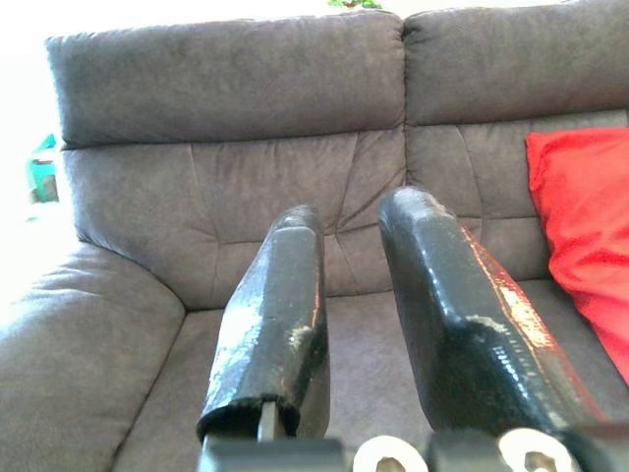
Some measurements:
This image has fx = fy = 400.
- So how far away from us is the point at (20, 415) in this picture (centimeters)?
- Approximately 42.8 cm.
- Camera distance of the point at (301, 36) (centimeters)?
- 68.6 cm.
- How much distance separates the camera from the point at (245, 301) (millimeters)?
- I'd say 63 mm.
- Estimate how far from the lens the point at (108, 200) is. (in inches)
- Somewhere near 28.4 in.
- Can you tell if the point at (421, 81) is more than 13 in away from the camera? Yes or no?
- Yes.
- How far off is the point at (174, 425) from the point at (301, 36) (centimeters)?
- I'd say 63.8 cm.
